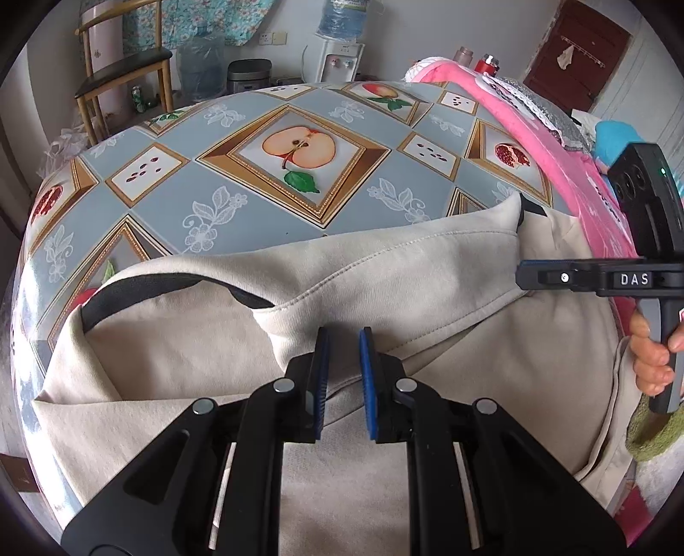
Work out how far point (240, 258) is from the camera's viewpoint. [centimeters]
10.6 cm
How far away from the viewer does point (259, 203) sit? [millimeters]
177 mm
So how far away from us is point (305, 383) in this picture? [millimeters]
79 mm
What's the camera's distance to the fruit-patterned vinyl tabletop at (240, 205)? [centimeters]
17.2 cm
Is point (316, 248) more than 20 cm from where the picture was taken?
no
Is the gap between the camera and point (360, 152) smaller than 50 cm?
yes
